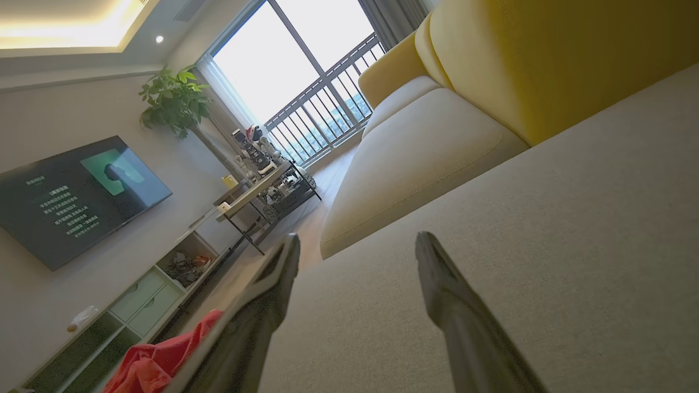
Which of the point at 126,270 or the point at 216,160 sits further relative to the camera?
the point at 216,160

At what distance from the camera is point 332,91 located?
4.009 meters

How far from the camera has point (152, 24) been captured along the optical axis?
124.83 inches

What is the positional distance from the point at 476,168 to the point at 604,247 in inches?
16.45

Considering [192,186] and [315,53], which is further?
[315,53]

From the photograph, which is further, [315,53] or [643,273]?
[315,53]

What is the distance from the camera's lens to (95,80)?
2968 millimetres

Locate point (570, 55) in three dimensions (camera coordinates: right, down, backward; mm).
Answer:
(366, -234, -478)

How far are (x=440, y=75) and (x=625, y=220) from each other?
5.303 feet

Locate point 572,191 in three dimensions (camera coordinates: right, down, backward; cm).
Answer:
(22.6, -0.5, -28.8)

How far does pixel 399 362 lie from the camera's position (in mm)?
249

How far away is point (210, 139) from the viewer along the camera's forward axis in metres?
3.660

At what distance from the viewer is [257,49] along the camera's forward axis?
3.992 m

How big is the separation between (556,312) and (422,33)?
1.796 m

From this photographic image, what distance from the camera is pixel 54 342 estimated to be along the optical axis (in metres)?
1.730

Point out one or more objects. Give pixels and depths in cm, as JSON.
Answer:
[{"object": "garment", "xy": [152, 363], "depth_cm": 38.6}]

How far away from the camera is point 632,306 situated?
0.174 m

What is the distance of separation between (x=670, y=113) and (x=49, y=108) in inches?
145.75
